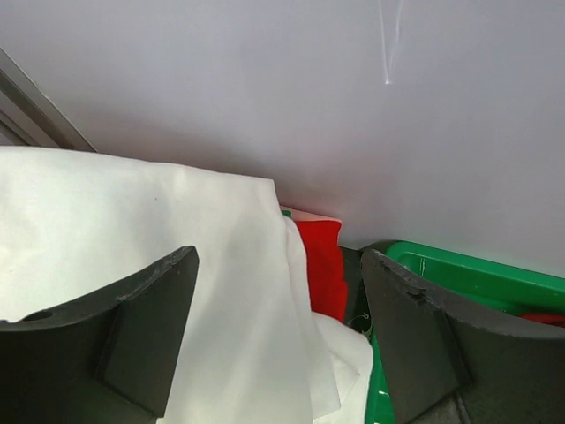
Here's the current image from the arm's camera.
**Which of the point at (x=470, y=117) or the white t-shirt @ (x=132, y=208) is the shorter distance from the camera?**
It looks like the point at (x=470, y=117) is nearer.

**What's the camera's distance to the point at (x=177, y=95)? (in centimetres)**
Maybe 19.6 cm.

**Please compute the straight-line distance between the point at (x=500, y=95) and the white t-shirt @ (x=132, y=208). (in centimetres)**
Close to 18.0 cm.

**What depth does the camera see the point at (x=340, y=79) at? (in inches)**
I'd estimate 6.1 in.

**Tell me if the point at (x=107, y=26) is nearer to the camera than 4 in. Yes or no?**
no

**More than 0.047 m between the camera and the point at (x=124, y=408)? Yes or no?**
yes

